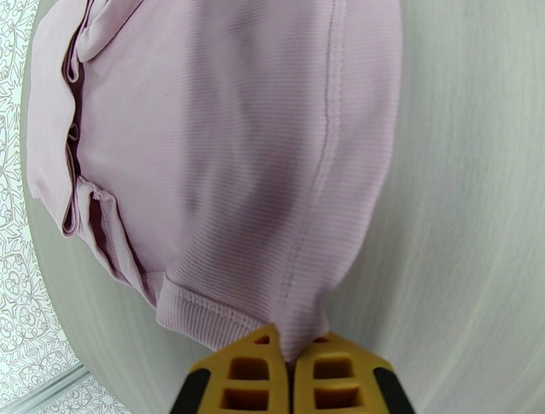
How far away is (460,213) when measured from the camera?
0.288ft

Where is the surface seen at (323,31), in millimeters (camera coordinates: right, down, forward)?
(13, -56, 82)

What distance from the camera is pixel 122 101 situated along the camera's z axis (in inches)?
4.95

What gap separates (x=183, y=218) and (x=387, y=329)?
0.338ft

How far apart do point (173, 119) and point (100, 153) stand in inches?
2.79

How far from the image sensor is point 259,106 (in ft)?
0.320

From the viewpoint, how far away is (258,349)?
71 mm

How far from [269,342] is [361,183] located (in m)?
0.056

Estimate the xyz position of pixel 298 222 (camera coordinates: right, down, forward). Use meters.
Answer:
(0.005, 0.007, 0.091)

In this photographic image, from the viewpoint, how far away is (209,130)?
108 millimetres

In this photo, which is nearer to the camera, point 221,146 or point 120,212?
point 221,146

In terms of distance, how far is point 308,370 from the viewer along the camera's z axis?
62 mm

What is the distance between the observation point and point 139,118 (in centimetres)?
12.2

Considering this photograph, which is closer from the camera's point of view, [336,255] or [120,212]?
[336,255]

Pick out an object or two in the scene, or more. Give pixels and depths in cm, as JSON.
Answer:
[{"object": "shirt", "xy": [225, 156], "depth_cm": 10.7}]

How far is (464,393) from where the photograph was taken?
97mm
